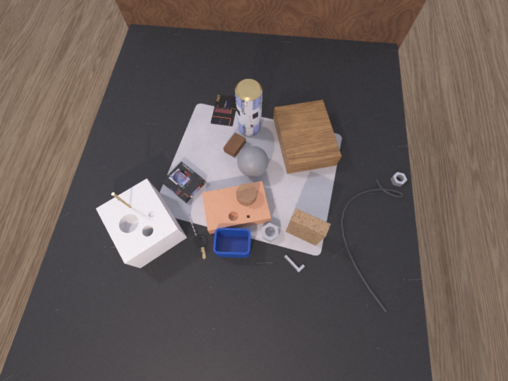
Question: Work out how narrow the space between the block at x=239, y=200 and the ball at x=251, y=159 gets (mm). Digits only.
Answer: 13

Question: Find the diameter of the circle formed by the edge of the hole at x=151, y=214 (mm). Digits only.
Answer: 12

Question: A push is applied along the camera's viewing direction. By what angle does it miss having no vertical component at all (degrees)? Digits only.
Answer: 69

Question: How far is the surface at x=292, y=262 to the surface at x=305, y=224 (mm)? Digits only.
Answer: 102

